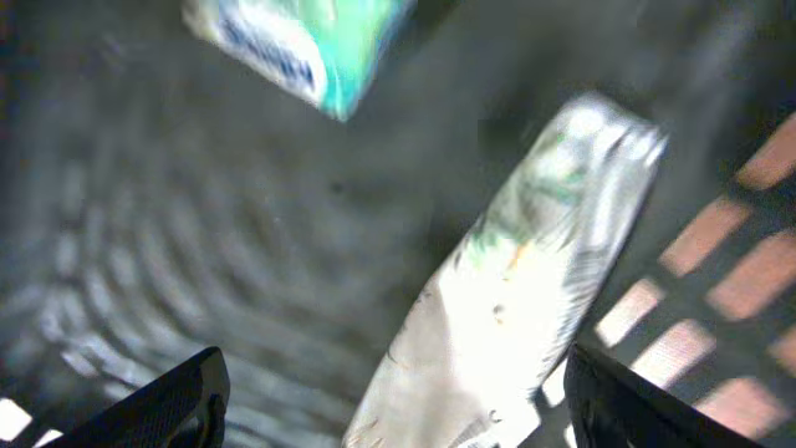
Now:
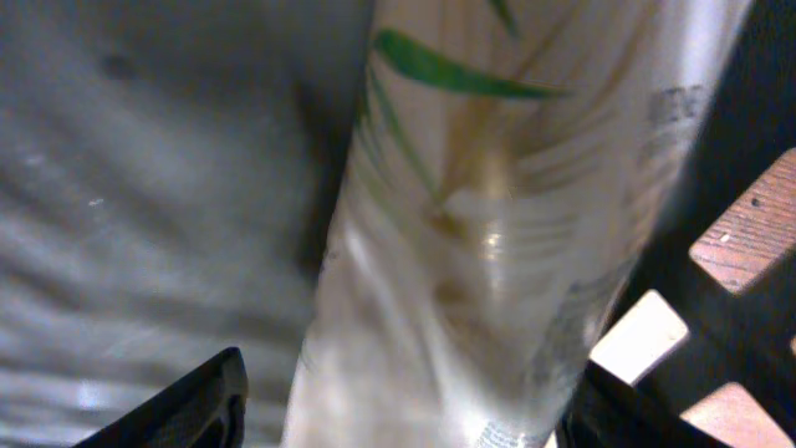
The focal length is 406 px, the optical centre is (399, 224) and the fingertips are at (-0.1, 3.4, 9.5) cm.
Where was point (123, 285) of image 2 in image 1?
[283, 294]
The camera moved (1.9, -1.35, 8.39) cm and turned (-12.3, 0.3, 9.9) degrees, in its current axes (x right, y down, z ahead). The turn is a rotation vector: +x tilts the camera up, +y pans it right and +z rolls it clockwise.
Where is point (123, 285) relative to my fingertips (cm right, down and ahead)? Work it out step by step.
In image 1: (283, 294)
Lens distortion: small
Without the rotation = (283, 294) rotated by (12.3, -0.3, -9.9) degrees = (289, 225)
Disparity in x = 289 - 123 = 166 px
Pixels from centre = 289 - 399 = -110 px
Depth = (focal length × move right - pixels from centre × move ahead) / disparity = (406 × 1.9 - (-110) × 8.39) / 166 = (771.4 - (-922.9)) / 166 = 1694.3 / 166 = 10.2 cm
Right of the camera = (x - centre x) × depth / focal length = (123 - 399) × 10.2 / 406 = -6.9 cm
Down from the camera = (y - centre y) × depth / focal length = (285 - 224) × 10.2 / 406 = 1.5 cm
Offset = (right, down, depth) - fingertips = (-6.9, 1.5, 10.2) - (-0.1, 3.4, 9.5) = (-6.8, -1.9, 0.7) cm
Between the fingers? no
